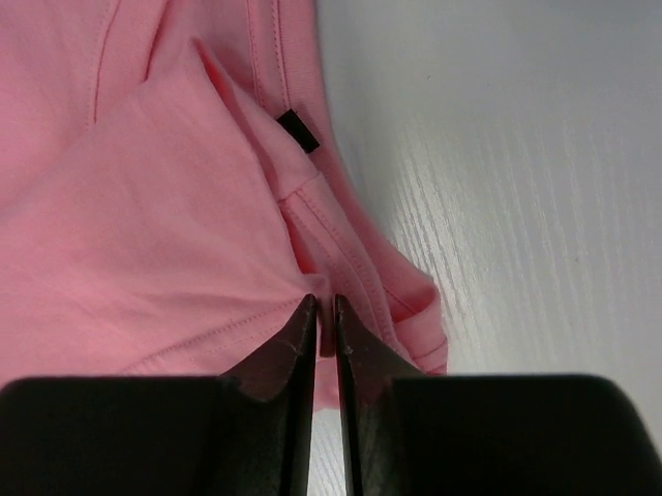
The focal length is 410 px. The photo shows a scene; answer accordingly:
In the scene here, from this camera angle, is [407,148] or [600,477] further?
[407,148]

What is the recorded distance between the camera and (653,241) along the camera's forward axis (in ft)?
0.489

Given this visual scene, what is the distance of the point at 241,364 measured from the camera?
0.088 m

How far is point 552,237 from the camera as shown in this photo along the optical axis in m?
0.151

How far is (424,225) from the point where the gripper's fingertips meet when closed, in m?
0.048

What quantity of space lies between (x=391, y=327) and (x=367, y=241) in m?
0.032

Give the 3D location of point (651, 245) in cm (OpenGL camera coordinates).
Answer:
(12.0, 0.1, -14.9)

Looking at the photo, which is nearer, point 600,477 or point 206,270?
point 600,477

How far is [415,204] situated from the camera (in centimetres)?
15.1

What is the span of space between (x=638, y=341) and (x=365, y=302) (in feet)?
0.370

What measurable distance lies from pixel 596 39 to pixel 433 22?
0.054 metres

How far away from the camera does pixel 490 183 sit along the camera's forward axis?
14.7cm

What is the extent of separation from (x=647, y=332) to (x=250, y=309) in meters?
0.157

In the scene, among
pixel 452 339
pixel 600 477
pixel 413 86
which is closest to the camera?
pixel 600 477

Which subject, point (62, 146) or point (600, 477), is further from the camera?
point (62, 146)

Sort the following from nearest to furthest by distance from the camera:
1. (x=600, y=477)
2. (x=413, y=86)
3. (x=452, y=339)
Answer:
1. (x=600, y=477)
2. (x=413, y=86)
3. (x=452, y=339)

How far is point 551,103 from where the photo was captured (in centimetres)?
13.8

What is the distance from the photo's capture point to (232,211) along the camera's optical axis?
0.459 ft

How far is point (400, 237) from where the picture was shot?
0.154m

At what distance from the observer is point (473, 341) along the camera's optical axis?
16.5cm

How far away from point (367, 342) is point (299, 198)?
2.35 inches

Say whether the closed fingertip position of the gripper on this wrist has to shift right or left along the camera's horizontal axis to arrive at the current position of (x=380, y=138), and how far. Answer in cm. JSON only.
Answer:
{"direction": "right", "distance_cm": 2.0}

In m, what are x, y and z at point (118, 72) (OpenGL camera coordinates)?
(-0.073, 0.061, -0.138)

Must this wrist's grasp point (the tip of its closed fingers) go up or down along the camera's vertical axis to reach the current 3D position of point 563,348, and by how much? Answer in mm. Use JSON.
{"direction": "down", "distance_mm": 20}

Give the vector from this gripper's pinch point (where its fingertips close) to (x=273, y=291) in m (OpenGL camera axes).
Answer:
(-0.019, 0.005, -0.003)

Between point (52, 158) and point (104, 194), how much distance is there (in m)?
0.030

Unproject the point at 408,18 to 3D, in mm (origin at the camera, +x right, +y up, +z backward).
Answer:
(26, 77, -133)
